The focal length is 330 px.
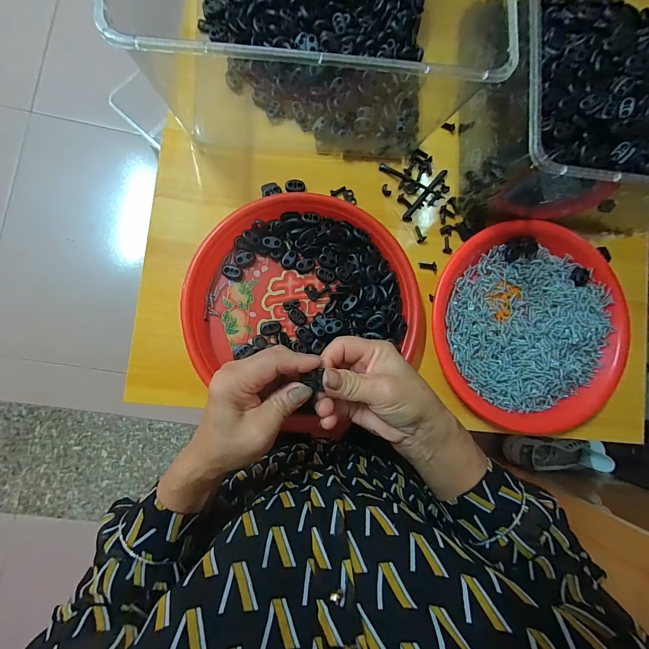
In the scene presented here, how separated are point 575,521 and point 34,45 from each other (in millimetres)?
1830

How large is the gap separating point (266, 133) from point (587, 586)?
0.506 meters

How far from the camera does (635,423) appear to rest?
42.7cm

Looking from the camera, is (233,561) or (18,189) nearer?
(233,561)

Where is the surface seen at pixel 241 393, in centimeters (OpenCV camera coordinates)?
(-5.9, 4.9, 23.6)

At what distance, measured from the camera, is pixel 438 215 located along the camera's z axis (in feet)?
1.285

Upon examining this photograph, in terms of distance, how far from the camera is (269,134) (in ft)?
1.213

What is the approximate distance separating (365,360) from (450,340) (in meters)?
0.134

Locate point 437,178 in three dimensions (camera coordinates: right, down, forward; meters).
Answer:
(0.130, -0.170, 0.393)

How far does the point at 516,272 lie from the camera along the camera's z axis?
391 mm

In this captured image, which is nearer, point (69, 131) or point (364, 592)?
point (364, 592)

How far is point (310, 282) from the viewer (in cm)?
36.3

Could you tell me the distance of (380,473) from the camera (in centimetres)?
37.8

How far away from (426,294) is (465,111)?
213mm

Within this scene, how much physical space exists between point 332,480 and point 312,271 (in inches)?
8.16

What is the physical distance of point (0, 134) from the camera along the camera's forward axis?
0.965 m

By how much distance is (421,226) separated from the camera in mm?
388

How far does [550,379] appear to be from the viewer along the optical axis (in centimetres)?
37.0

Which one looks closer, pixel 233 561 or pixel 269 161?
pixel 233 561

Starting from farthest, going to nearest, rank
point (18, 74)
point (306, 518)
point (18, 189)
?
point (18, 74) → point (18, 189) → point (306, 518)

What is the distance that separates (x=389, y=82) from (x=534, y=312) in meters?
0.306

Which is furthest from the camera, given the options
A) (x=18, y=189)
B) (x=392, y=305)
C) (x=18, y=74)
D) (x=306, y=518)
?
(x=18, y=74)

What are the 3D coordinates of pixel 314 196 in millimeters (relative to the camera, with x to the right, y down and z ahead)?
(-11, -137, 356)
